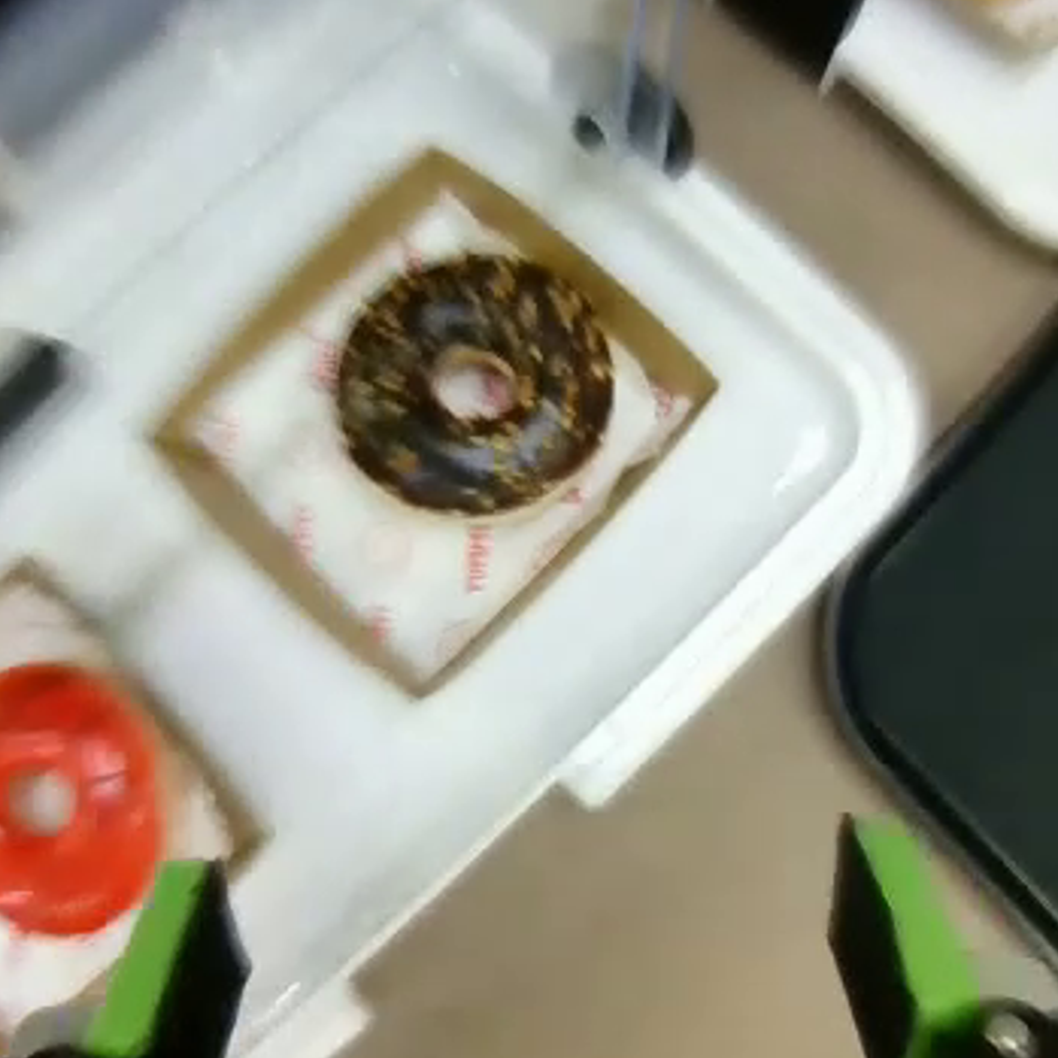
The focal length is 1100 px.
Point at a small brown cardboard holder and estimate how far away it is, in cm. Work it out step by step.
Pixel: (435, 174)
Opposite edges: (274, 580), (583, 255)
Apparent span = sqrt((583 - 274)**2 + (580 - 255)**2) = 448 px
Physical span ~ 14.8 cm
Depth = focal length * physical span / apparent span = 1100 * 14.8 / 448 = 36.3 cm
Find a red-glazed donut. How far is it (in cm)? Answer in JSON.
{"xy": [43, 762], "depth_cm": 34.1}
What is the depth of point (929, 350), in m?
0.370
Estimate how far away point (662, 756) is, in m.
0.362
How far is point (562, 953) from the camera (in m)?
0.357
